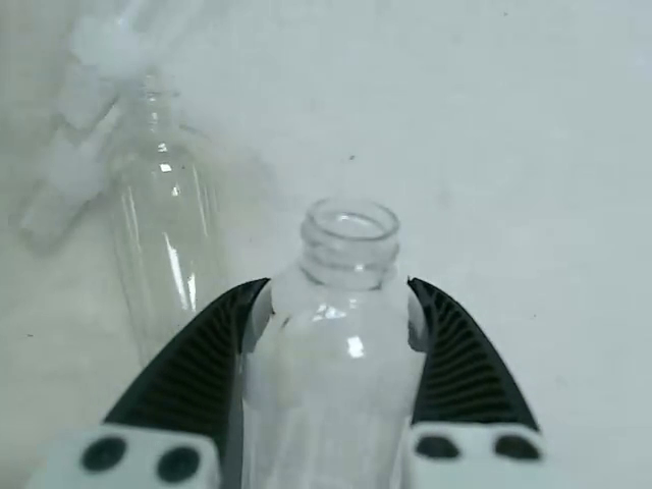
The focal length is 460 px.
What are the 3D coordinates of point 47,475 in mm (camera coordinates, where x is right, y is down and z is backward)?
(-42, 34, -67)

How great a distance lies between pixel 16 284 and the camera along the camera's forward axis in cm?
18.7

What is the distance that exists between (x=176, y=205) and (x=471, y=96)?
124 millimetres

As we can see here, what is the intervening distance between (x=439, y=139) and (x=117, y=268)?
14.0 centimetres

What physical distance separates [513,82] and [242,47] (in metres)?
0.105

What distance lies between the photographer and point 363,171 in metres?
0.184

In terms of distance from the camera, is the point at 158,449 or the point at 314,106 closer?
the point at 158,449

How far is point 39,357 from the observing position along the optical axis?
195 millimetres

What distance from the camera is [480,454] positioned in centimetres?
7.3

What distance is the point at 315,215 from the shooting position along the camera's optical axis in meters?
0.185

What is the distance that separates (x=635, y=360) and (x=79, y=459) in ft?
0.748

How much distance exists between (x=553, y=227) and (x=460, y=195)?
0.140 ft

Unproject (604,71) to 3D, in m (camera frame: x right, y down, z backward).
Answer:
(0.106, -0.068, -0.181)

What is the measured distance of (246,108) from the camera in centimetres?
17.6

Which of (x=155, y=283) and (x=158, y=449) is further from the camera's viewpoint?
(x=155, y=283)

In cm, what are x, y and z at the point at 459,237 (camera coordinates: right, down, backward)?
(5.3, -0.3, -19.3)

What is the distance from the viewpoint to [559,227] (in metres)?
0.194

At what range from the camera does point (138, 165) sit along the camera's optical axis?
0.178 meters

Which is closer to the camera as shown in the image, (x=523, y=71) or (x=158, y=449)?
(x=158, y=449)

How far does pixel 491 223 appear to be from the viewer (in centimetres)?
19.2

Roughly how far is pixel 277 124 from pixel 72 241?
94mm
